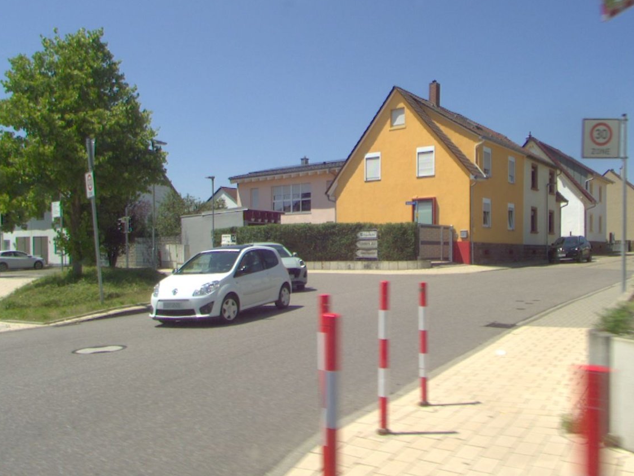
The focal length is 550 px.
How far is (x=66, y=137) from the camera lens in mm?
16688

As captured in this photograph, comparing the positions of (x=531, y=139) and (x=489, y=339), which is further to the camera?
(x=531, y=139)

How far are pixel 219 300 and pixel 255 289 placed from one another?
1.25 meters

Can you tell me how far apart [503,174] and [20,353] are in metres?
29.1

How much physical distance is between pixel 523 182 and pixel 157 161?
24780mm

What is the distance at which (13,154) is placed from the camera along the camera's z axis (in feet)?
56.7

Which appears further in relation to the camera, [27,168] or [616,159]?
[27,168]

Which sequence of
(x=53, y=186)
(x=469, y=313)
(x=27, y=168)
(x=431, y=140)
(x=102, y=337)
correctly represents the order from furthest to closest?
(x=431, y=140) > (x=53, y=186) > (x=27, y=168) > (x=469, y=313) > (x=102, y=337)

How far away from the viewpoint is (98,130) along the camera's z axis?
1684 centimetres

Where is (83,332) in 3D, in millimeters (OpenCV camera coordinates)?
(-4389, 1710, 10560)

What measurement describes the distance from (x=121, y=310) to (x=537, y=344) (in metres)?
9.57

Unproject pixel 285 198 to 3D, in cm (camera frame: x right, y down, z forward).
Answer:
(-230, -285, 4144)

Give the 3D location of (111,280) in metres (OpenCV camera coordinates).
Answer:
(-6.25, 1.25, 17.10)

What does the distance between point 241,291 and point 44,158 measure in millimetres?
9390

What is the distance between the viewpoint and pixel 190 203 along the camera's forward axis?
44.8 meters

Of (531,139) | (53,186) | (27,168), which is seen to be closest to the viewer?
(27,168)

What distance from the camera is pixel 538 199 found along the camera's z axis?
37456mm

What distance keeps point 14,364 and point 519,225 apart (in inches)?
1254

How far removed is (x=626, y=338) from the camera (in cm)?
377

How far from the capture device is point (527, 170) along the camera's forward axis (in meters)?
35.6

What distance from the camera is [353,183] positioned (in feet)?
110

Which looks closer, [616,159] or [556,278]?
[616,159]

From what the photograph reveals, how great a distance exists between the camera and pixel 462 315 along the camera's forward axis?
36.4 feet
